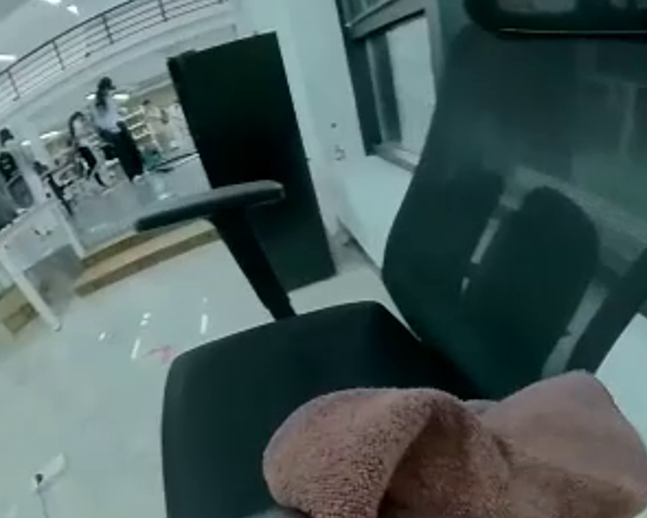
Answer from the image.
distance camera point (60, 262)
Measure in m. 2.88 metres
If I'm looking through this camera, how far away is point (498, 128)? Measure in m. 0.46 metres
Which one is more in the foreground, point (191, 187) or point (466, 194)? Point (466, 194)
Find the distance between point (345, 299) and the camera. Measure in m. 1.50 metres
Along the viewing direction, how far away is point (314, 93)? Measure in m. 1.76 metres
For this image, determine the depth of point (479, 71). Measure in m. 0.50 metres
